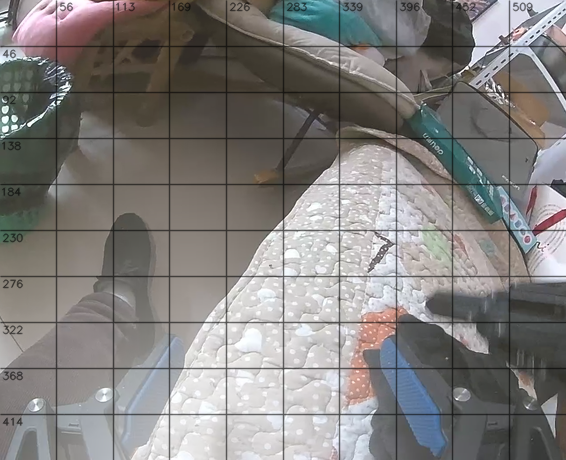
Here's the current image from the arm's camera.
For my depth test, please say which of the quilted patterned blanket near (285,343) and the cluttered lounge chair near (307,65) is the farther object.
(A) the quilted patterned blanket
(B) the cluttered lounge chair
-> B
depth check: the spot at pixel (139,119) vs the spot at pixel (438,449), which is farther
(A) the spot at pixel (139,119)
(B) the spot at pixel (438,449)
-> A
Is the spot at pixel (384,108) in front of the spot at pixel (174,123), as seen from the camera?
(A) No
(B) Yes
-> B
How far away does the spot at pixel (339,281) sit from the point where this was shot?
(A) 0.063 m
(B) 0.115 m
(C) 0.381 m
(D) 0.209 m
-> D
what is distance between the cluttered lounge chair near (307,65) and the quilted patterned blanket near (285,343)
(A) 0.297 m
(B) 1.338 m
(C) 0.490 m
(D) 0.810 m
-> C
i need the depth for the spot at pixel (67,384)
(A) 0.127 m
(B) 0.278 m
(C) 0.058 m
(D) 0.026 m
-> A
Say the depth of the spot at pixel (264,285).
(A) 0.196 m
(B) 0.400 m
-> A
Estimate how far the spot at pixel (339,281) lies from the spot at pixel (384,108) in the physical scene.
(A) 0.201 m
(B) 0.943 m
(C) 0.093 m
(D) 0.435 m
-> D
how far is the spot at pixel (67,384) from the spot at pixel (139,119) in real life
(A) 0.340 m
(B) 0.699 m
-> B
